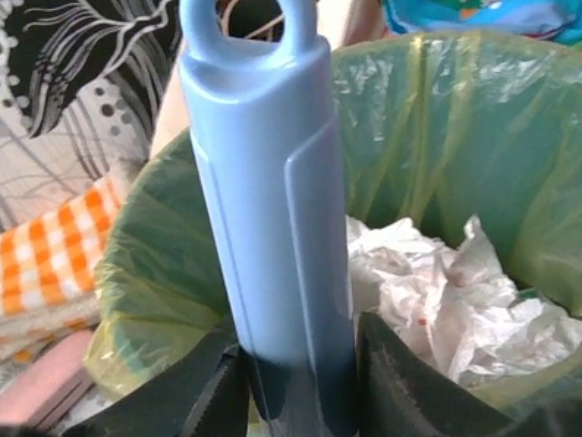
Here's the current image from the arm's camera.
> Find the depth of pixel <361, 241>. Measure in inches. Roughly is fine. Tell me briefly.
The camera sees pixel <361, 241> at a depth of 13 in.
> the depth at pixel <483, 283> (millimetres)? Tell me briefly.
Seen from the camera, pixel <483, 283> lies at a depth of 319 mm.
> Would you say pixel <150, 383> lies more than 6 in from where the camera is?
no
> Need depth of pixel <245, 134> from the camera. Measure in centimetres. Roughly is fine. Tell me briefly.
Measured from the camera, pixel <245, 134> is 8 cm away.
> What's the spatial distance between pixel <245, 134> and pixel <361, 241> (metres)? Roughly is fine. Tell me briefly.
The vector from pixel <245, 134> to pixel <361, 241> has a length of 0.25 m.
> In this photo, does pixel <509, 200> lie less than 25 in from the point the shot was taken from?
yes
